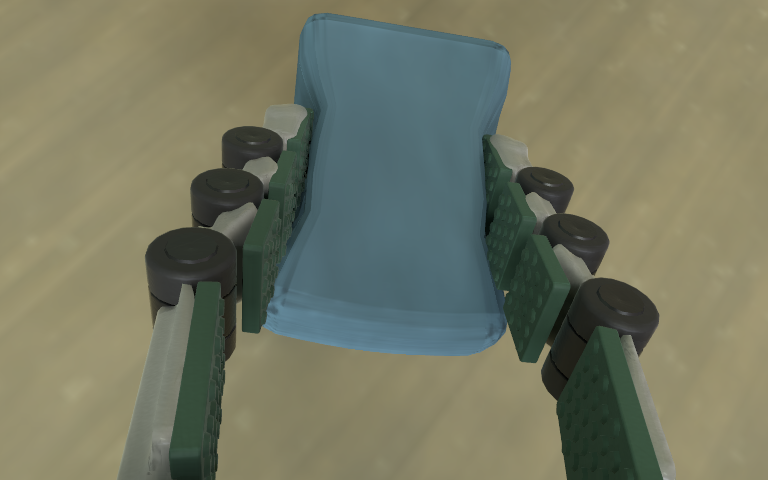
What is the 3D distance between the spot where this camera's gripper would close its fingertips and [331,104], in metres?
0.03

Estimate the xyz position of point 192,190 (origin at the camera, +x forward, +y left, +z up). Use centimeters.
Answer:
(10.8, 3.9, 1.0)

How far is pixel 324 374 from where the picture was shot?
0.22 m

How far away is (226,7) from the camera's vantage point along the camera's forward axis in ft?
0.90

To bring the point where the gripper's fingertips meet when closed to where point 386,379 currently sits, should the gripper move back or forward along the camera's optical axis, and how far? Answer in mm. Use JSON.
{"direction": "forward", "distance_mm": 76}

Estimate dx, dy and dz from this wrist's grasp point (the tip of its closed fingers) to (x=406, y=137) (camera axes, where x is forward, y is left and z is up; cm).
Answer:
(0.4, -0.3, 1.4)

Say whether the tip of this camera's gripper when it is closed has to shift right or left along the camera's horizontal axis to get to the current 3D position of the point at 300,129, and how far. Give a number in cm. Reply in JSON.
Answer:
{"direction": "left", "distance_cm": 2.5}

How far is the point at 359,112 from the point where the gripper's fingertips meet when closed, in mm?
23

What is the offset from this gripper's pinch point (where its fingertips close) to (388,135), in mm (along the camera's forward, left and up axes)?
(3, 2, 14)

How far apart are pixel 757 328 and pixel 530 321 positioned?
0.21m

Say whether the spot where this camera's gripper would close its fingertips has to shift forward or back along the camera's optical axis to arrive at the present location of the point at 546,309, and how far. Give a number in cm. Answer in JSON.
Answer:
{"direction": "back", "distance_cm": 4.4}

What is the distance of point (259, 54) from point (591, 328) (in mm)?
225

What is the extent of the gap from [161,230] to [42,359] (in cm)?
6.7

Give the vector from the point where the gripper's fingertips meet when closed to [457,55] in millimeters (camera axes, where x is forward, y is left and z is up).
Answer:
(16, -20, 41)

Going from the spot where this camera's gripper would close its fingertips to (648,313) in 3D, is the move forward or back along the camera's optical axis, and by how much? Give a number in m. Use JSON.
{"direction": "back", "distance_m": 0.052}

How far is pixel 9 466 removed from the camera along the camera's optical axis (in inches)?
7.77

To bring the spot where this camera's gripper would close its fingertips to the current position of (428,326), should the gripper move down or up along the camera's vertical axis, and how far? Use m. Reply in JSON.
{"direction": "down", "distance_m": 0.038}

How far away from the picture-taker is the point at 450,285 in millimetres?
138

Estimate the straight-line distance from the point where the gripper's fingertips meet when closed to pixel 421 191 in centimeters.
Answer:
0.8

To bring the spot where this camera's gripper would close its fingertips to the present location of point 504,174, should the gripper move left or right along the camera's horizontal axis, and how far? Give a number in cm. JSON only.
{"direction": "right", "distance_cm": 2.9}
